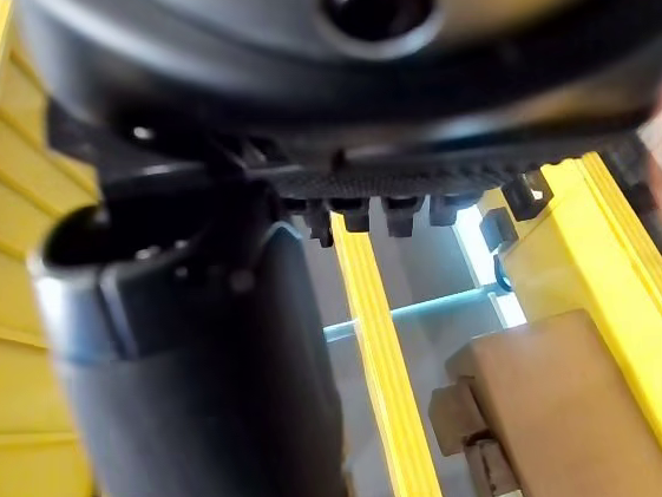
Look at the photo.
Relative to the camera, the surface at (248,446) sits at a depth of 7.0 cm.
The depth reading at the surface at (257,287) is 6.9 cm.
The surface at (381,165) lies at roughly 6.5 cm from the camera.
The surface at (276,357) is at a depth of 7.3 cm.
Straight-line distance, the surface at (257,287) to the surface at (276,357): 1.5 cm.
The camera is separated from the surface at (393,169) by 6.6 cm.
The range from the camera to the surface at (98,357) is 6.3 cm.
